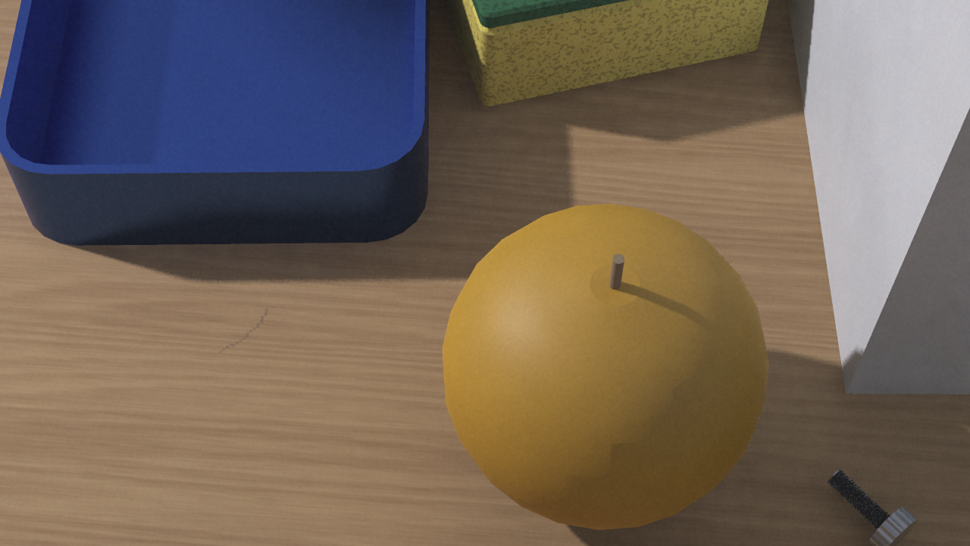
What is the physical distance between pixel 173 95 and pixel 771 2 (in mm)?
186

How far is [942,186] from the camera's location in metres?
0.308

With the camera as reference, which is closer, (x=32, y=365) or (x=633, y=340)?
(x=633, y=340)

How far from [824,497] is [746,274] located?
0.068m

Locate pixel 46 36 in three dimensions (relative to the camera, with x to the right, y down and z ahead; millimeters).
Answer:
(-128, -69, 429)

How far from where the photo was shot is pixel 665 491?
32.3 cm

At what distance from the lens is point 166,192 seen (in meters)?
0.389

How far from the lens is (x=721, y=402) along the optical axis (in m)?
0.318

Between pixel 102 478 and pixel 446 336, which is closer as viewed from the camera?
pixel 446 336

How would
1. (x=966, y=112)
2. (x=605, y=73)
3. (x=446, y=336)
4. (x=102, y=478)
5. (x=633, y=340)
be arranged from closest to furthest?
(x=966, y=112), (x=633, y=340), (x=446, y=336), (x=102, y=478), (x=605, y=73)

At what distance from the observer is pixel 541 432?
31.6 centimetres

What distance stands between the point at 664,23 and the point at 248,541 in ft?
0.614

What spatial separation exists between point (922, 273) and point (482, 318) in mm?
101

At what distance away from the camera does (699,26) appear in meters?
0.429

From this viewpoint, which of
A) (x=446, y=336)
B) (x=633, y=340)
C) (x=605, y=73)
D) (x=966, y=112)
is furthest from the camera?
(x=605, y=73)

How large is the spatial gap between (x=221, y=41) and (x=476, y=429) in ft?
0.577

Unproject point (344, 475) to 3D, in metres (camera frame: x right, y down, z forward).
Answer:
(-0.035, 0.051, 0.371)

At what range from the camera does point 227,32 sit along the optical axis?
44.8 cm

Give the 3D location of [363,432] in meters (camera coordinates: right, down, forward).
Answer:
(-0.031, 0.041, 0.377)

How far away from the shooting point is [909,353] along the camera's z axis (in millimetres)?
366

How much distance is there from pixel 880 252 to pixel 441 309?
0.117 metres

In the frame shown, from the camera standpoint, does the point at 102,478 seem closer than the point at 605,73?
Yes

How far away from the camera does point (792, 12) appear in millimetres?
453
